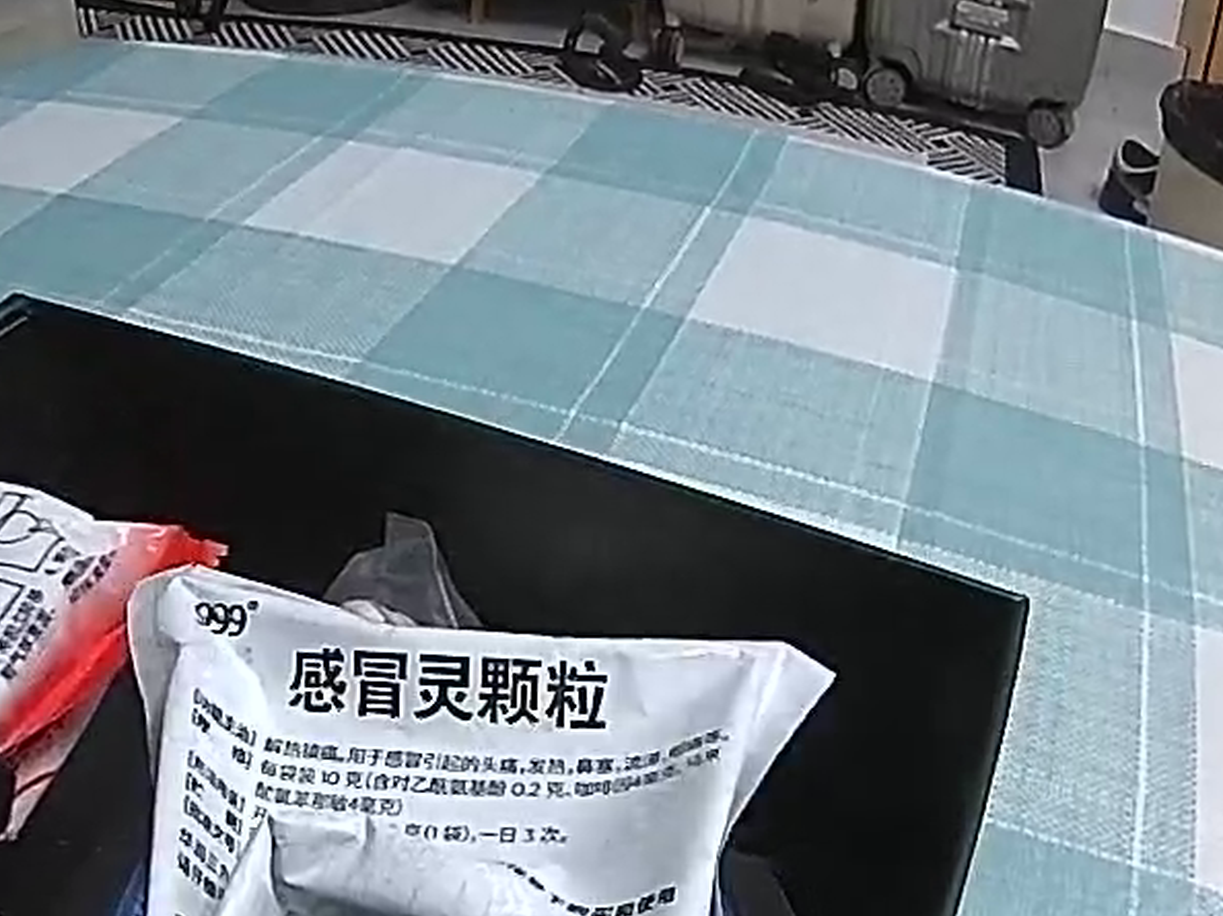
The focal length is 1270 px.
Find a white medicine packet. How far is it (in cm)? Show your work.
Position in the image: (528, 809)
Endpoints: (153, 834), (713, 906)
Span in pixels = √((713 − 153)² + (906 − 834)²) = 565 px
True span ≈ 5.3 cm
Distance from the camera = focal length × true span ÷ span in pixels = 1270 × 5.3 ÷ 565 = 11.9 cm
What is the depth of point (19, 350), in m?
0.21
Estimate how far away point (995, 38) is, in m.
1.52
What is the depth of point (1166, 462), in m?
0.30
